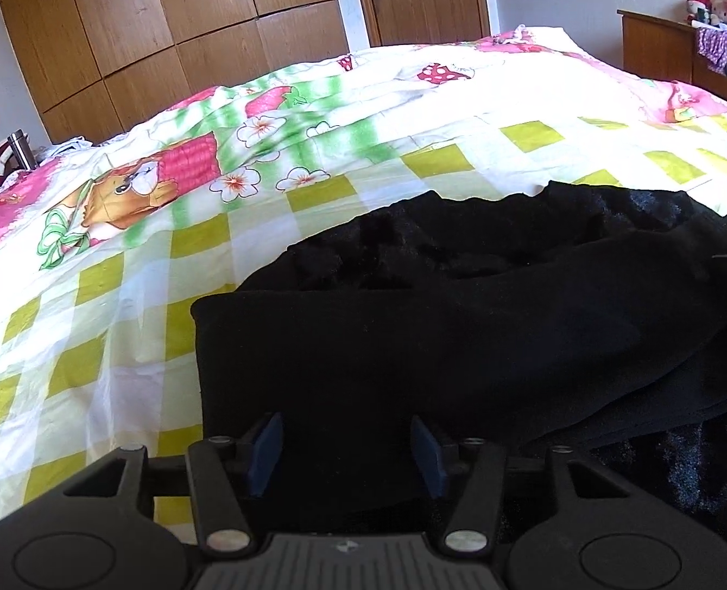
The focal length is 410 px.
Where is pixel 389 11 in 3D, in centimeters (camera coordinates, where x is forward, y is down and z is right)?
(214.4, -184.2, 18.3)

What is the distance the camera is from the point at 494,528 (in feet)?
0.197

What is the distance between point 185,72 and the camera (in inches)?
64.37

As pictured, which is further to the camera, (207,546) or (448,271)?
(448,271)

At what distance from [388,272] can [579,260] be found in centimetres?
11.5

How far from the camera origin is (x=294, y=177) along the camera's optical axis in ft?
1.225

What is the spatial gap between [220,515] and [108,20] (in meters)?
2.209

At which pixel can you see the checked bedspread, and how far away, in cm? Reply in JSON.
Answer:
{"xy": [70, 341], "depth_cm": 25.7}

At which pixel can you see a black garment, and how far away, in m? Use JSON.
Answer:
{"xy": [451, 341], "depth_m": 0.174}

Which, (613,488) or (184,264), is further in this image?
(184,264)

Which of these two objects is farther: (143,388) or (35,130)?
(35,130)

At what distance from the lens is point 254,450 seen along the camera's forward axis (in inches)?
3.95

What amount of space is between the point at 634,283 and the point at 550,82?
0.380 metres

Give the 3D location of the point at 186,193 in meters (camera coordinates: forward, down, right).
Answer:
(0.383, -0.108, -0.182)

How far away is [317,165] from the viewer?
1.255ft

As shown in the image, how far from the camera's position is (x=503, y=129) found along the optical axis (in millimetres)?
375

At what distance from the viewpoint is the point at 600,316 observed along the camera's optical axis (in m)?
0.173

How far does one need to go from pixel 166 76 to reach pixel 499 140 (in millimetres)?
1901

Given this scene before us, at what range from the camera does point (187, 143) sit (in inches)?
17.47
